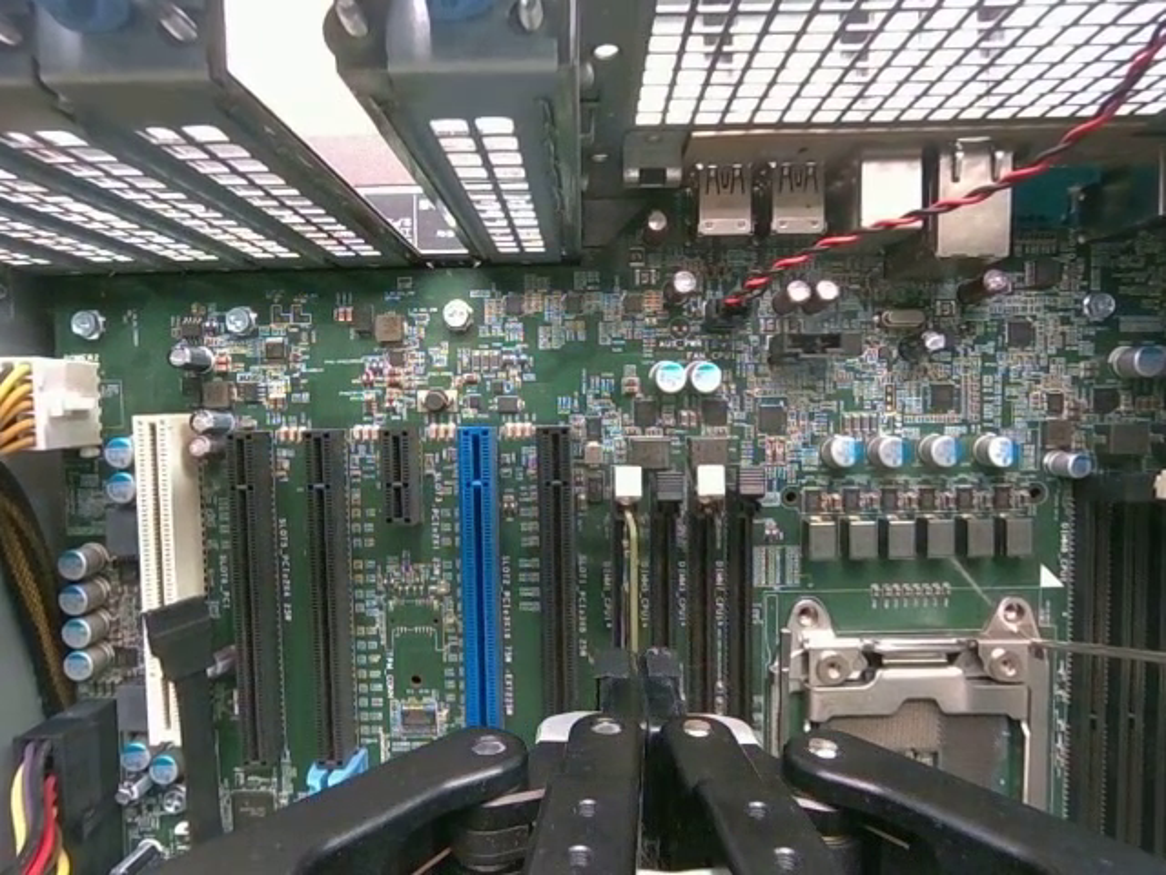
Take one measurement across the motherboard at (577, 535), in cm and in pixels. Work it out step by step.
Actual size ≈ 26.9 cm
Edge pixels: (70, 557), (1073, 514)
Size in the image = sqrt((1073 - 70)^2 + (557 - 514)^2) = 1004 px
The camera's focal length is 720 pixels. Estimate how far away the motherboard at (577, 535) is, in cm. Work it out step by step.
Distance from the camera = focal length * actual size / size in the image = 720 * 26.9 / 1004 = 19.3 cm
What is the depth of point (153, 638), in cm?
17.3
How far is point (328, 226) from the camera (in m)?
0.152
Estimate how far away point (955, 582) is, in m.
0.194
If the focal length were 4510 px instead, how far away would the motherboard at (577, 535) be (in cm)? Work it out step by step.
Distance from the camera = focal length * actual size / size in the image = 4510 * 26.9 / 1004 = 120.8 cm
